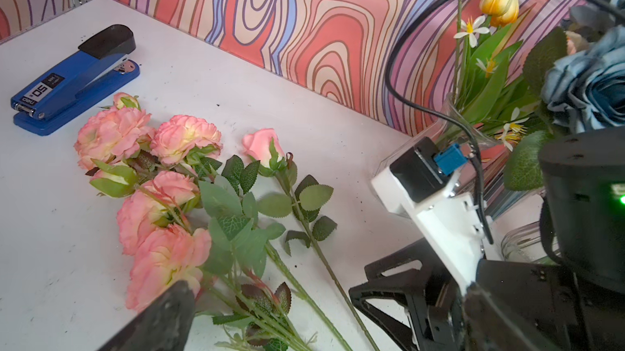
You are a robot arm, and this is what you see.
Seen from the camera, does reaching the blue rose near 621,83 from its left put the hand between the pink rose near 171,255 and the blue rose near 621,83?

yes

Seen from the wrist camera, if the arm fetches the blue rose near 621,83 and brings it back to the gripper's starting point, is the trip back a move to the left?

yes

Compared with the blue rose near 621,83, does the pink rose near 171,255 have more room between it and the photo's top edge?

yes

